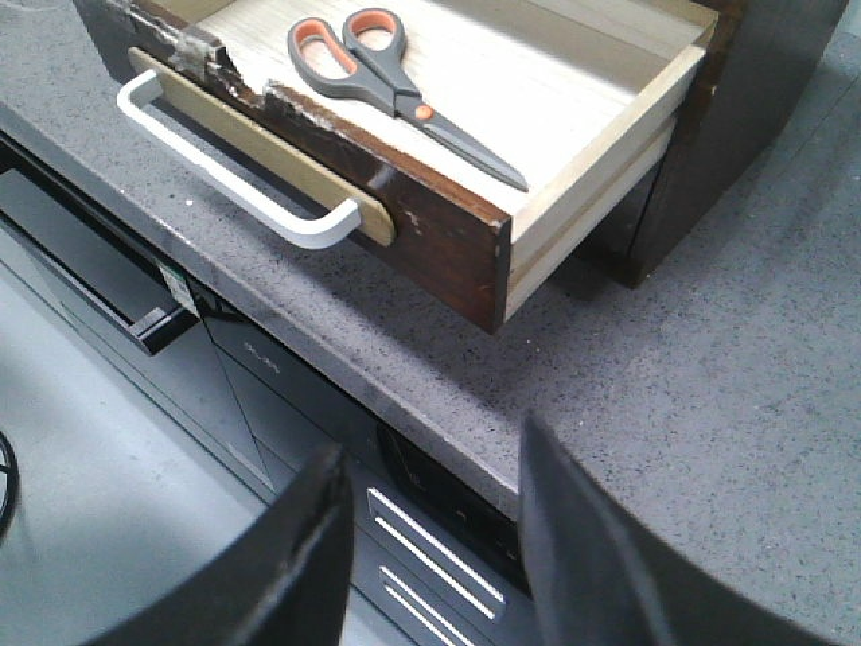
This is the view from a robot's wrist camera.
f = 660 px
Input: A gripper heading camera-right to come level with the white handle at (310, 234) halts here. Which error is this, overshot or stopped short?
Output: overshot
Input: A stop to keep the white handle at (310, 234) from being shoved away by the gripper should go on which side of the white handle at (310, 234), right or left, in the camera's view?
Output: left
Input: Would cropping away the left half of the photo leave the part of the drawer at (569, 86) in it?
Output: yes
